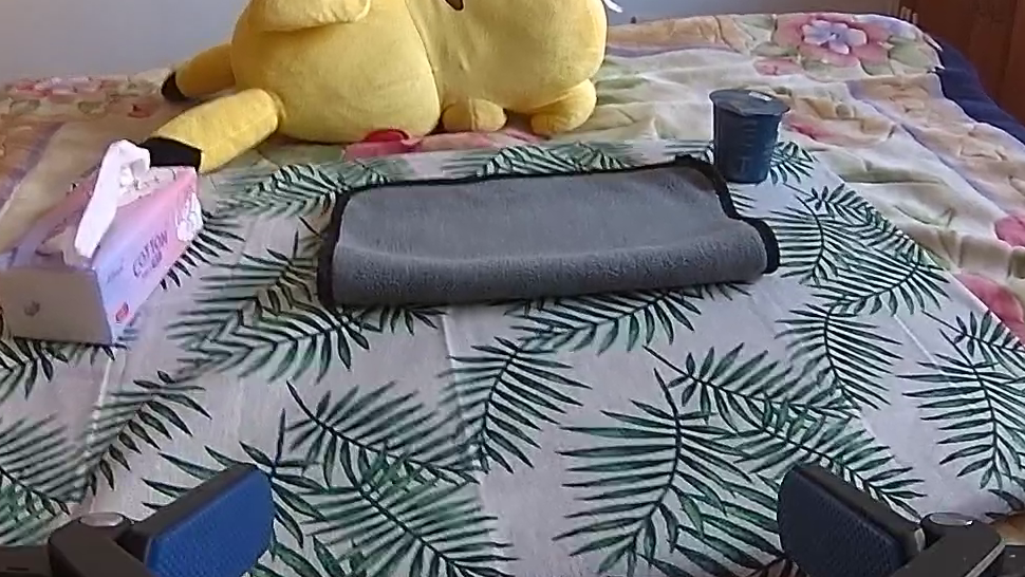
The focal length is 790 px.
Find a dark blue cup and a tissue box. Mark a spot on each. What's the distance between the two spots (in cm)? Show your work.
Dark blue cup: at (746, 132), depth ≈ 61.1 cm
Tissue box: at (107, 258), depth ≈ 41.3 cm
Gap in the image plane ≈ 43.5 cm
Depth gap = 61.1 − 41.3 = 19.8 cm
Straight-line distance = √(gap in the image plane² + depth gap²) = √(43.5² + 19.8²) = 47.8 cm
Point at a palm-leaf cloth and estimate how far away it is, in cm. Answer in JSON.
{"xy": [501, 422], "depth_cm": 38.0}
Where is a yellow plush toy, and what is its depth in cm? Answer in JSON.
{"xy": [406, 43], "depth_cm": 71.9}
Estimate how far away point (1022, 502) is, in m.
0.327
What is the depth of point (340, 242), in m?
0.502
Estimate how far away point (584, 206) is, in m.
0.570
